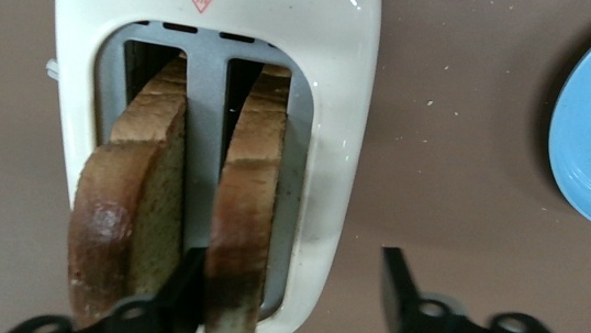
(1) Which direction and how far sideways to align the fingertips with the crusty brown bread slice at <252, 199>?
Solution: 0.5in to the left
